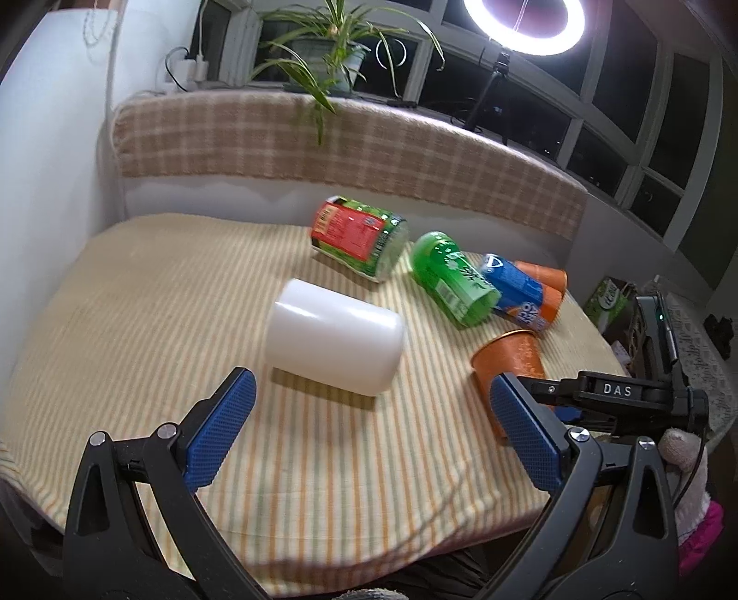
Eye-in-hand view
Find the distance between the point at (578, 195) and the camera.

That's 45.4 cm.

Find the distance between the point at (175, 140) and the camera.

That's 31.6 cm.

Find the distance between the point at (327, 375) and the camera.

That's 19.6 cm.

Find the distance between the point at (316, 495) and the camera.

That's 15.4 cm.

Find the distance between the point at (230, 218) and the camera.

That's 42.2 cm.

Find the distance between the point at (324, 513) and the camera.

That's 14.5 cm.

